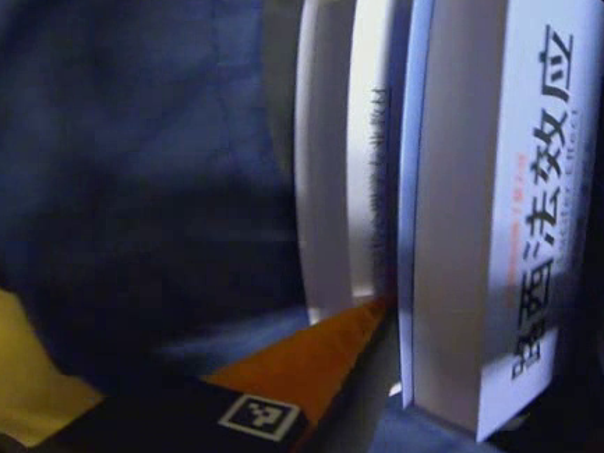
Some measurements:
Please tell me the depth of the point at (250, 216) as seen from the camera. No need to be exact.
Answer:
17 centimetres
So is the point at (444, 190) further from the camera than 4.5 centimetres, would you say? (Y/N)
Answer:
Y
distance from the point at (250, 216) to the point at (257, 280)? No need to be exact.
Answer:
3 centimetres
depth from camera for the point at (522, 385)
No need to be exact.
Answer:
13 centimetres
Going by depth from the camera, is the point at (257, 280) the nearer one relative to the point at (239, 10)? (Y/N)
Answer:
N
Which of these is closer to the viewer: the point at (522, 356) or the point at (258, 174)?
Answer:
The point at (522, 356)
How long would a straight line from the point at (258, 174) to the point at (444, 190) be? No need to be exact.
Answer:
8 centimetres
